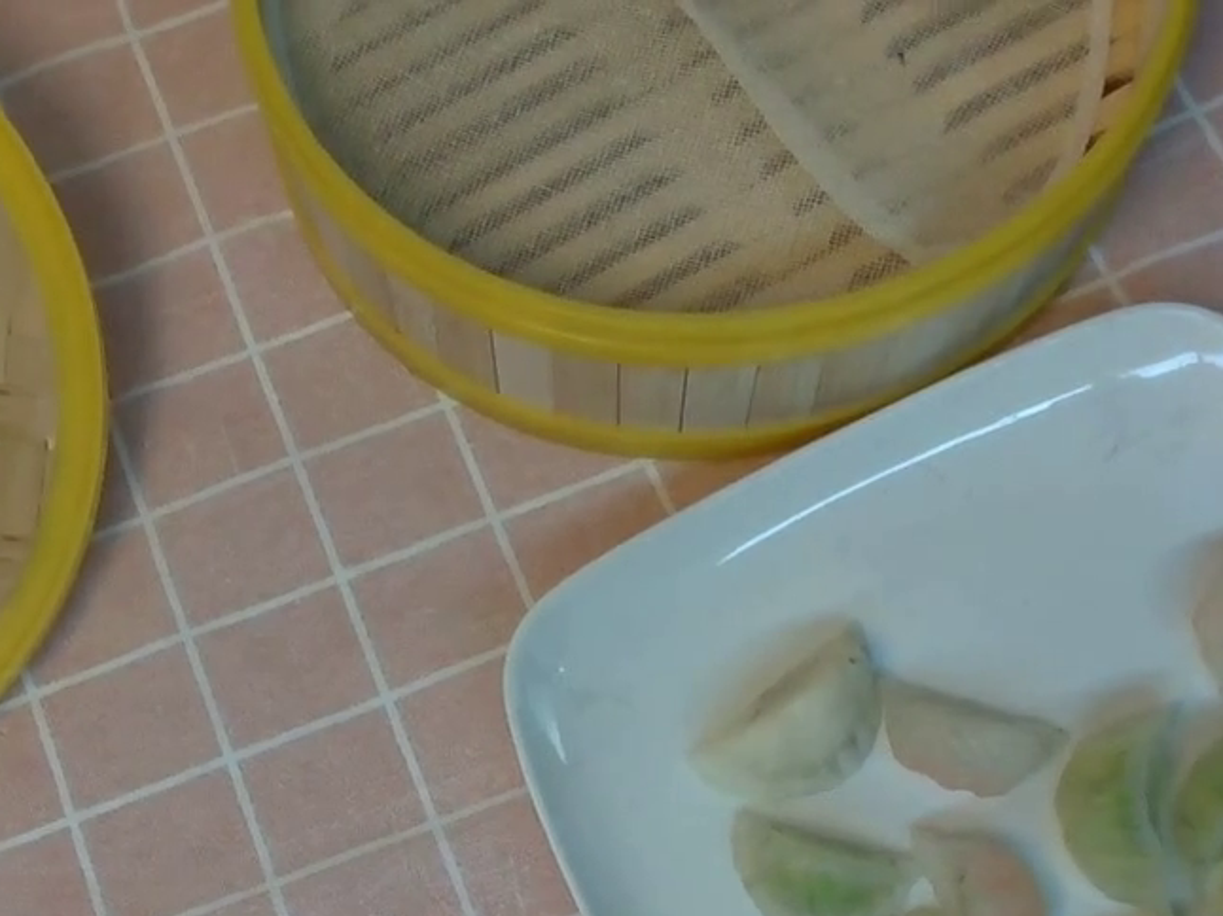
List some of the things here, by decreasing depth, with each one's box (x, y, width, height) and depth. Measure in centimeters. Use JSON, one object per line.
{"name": "bamboo steamer basket", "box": [233, 0, 965, 458], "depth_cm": 45.2}
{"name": "white dumpling", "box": [882, 679, 184, 118], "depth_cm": 44.7}
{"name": "white dumpling", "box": [691, 621, 189, 181], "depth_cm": 44.5}
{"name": "white dumpling", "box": [1055, 706, 132, 208], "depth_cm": 43.8}

